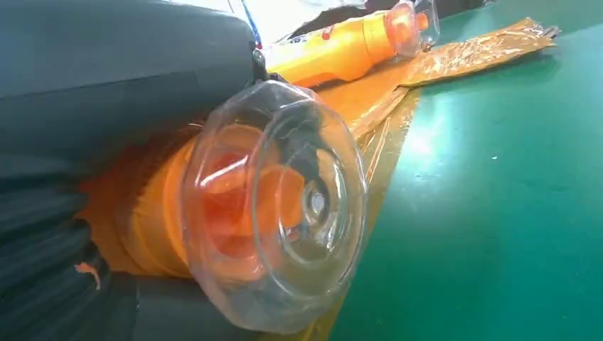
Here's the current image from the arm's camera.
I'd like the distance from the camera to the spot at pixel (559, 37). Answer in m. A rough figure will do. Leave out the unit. 0.26
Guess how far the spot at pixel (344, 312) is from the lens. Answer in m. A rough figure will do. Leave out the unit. 0.11
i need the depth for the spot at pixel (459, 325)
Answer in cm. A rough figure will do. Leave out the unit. 9
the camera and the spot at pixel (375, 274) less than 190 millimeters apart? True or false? true
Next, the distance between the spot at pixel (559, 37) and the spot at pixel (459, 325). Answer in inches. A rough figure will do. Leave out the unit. 11
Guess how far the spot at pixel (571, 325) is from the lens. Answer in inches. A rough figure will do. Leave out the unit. 3
